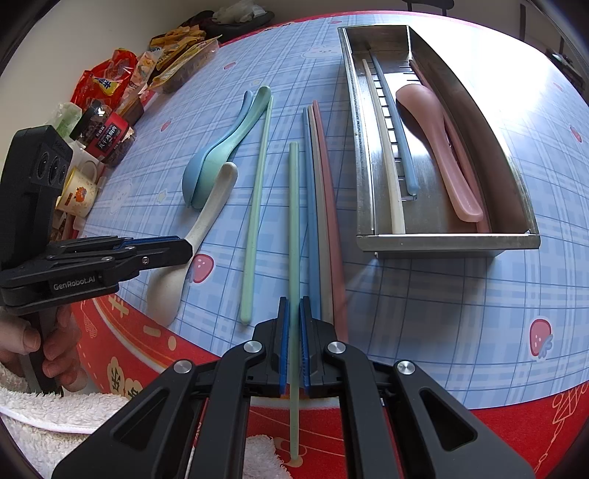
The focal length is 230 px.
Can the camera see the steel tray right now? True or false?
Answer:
True.
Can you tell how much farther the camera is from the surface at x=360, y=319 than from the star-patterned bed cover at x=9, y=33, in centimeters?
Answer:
No star-patterned bed cover visible.
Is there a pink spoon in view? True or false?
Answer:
True.
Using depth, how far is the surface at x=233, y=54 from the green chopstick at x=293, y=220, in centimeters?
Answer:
44.3
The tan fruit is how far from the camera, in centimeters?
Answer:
Tan fruit not found.
